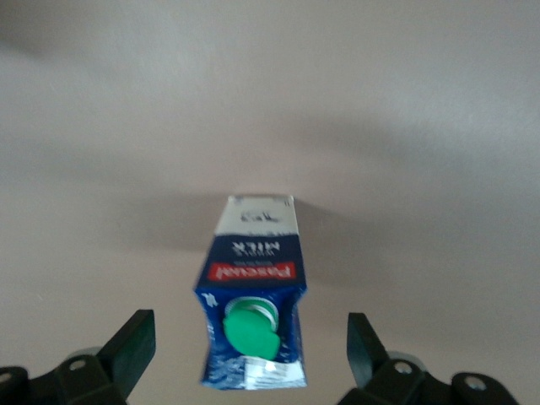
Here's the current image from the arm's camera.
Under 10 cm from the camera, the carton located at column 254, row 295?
no
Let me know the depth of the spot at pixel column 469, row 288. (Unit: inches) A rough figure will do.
about 17 in
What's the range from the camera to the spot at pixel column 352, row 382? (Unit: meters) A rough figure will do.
about 0.48 m
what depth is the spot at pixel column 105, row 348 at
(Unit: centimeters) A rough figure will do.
about 12 cm
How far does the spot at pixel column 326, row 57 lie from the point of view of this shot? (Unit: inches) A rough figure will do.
about 13 in
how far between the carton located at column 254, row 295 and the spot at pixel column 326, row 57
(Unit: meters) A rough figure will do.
about 0.25 m
